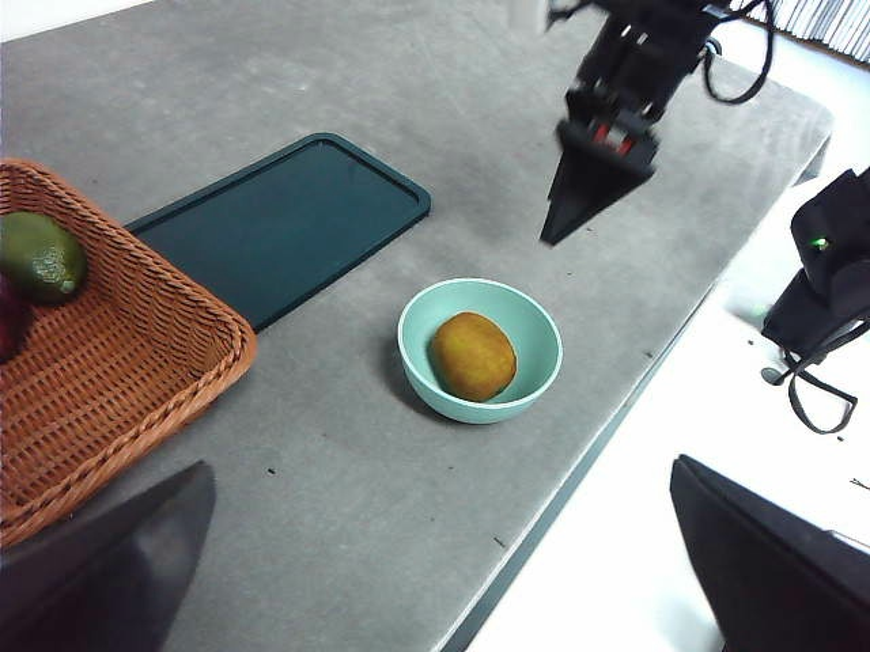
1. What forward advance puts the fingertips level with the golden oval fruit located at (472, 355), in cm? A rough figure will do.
31
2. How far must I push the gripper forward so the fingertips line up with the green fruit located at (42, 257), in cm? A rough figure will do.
32
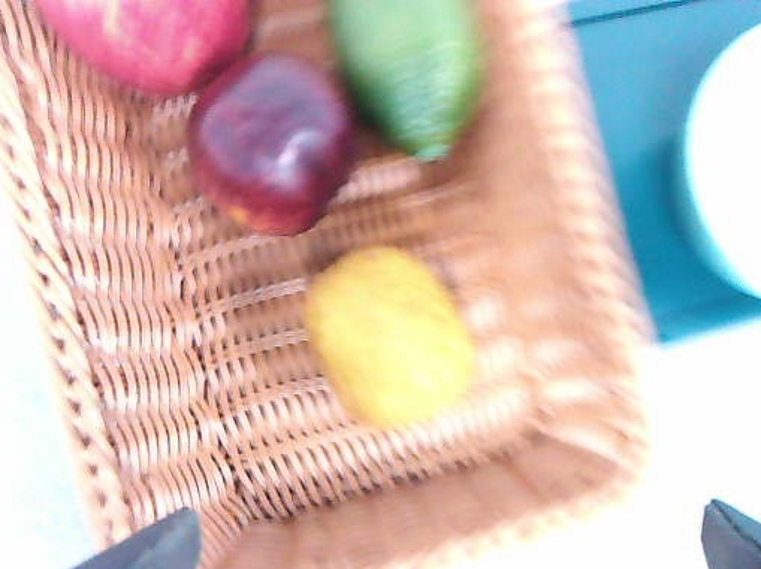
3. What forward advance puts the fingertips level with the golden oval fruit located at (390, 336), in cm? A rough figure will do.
12
